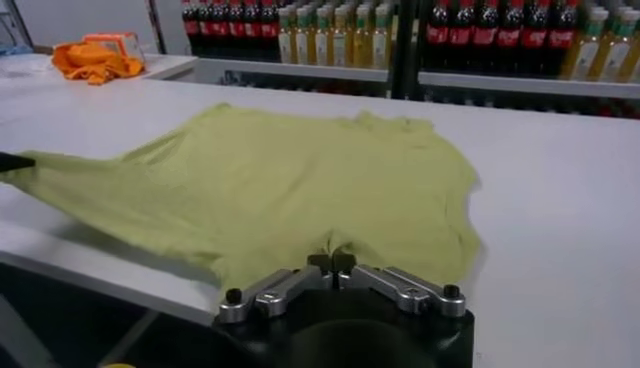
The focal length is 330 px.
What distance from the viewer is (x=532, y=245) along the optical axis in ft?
1.167

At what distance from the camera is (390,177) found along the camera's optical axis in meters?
0.471

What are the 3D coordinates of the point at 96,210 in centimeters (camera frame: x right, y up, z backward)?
(-26.0, -2.6, -37.7)

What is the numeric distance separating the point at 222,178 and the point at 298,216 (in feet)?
0.483

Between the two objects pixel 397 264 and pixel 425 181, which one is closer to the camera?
pixel 397 264

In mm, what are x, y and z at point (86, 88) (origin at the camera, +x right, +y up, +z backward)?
(-636, 266, -880)

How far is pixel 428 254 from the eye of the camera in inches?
13.53

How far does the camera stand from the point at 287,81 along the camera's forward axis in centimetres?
155.8

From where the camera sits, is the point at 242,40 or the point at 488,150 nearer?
the point at 488,150

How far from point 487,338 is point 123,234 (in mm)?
366

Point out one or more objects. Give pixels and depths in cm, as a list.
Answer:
- shirt [290,180]: 47.1 cm

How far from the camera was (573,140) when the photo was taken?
1.814ft

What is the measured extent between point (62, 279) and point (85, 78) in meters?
0.831

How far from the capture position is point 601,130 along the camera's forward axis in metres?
0.578

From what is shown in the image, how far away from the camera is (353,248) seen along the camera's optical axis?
35.2 centimetres

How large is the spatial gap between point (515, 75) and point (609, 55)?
0.793 feet

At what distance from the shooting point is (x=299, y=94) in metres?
0.773

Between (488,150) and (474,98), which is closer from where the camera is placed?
(488,150)
